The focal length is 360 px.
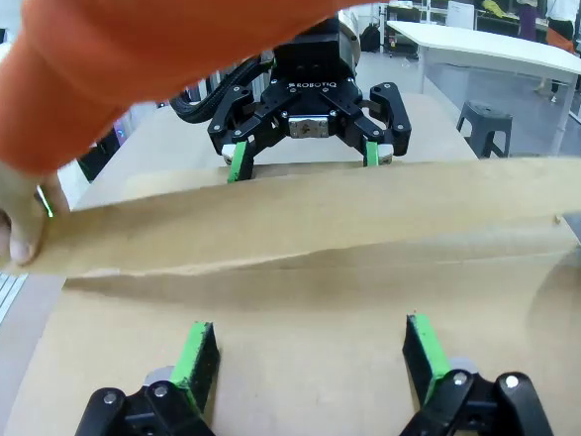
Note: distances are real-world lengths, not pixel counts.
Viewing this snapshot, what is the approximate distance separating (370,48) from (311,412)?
4.932m

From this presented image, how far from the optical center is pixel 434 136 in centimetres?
53.3

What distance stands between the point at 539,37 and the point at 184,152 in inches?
215.03

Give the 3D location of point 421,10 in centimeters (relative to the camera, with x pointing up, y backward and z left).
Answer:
(237.5, -342.6, -147.8)

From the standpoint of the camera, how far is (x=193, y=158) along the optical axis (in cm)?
52.6

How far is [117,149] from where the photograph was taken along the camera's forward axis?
6.622 ft

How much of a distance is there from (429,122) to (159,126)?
0.496 m

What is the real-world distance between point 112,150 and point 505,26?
517.2 centimetres

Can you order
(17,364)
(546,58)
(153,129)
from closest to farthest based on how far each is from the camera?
(17,364) < (153,129) < (546,58)

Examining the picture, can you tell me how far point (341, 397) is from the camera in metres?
0.125

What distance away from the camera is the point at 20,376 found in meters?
0.246

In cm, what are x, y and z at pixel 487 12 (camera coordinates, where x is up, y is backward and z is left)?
(302.2, -406.4, -285.7)

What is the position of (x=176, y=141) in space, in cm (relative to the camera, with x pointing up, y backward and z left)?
(13.1, -58.1, 19.4)

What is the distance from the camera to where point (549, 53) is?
1307 millimetres

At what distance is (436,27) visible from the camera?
155.2cm

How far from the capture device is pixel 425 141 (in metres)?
0.521

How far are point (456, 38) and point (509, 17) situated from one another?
4.331 meters

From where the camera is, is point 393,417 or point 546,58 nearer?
point 393,417

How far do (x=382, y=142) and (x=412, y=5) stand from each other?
4262 millimetres

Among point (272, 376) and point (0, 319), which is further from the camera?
point (0, 319)

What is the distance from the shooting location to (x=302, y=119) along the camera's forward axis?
0.265 metres

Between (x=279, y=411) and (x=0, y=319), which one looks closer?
(x=279, y=411)

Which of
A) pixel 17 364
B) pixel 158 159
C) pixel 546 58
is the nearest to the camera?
pixel 17 364
